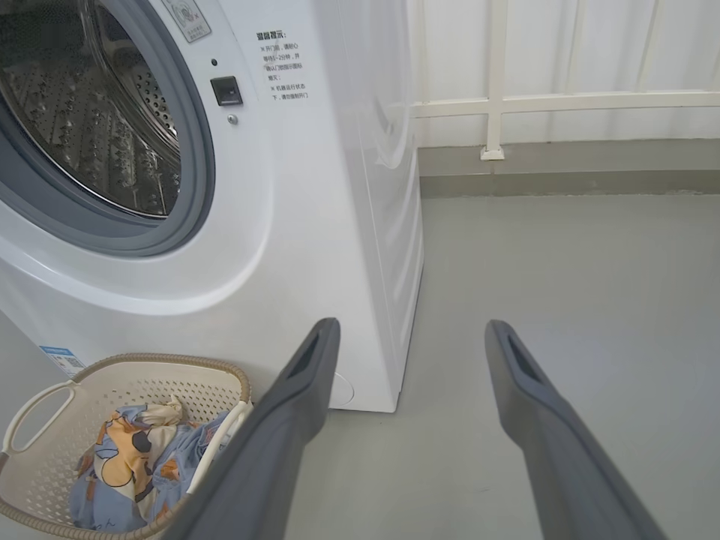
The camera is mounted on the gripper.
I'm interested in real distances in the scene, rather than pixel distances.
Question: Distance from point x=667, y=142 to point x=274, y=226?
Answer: Somewhere around 1230 mm.

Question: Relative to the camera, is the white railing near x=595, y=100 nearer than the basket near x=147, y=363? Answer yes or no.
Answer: no

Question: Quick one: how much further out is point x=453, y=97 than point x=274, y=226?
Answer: I'd say 688 mm.

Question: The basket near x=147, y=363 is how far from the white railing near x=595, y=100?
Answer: 1144 mm

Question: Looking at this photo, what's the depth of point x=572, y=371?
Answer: Its depth is about 544 mm.

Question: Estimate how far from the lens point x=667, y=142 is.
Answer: Approximately 1009 mm.

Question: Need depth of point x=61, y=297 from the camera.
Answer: About 517 mm.

